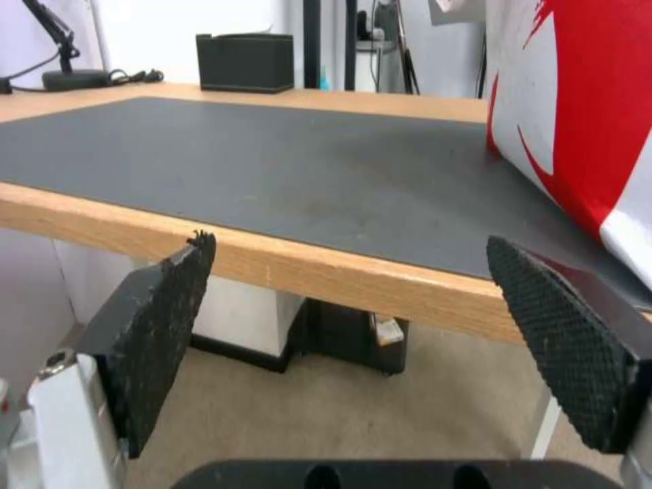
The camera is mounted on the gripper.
Answer this for the image: the surface at 234,164 closer to the camera than the surface at 617,214?
No
What depth does the camera see the surface at 429,262 at? Tell me briefly.
23.7cm, roughly.
Which is at a greater distance from the camera, the surface at 390,108 or the surface at 507,370? Tell me briefly.
I think the surface at 507,370.
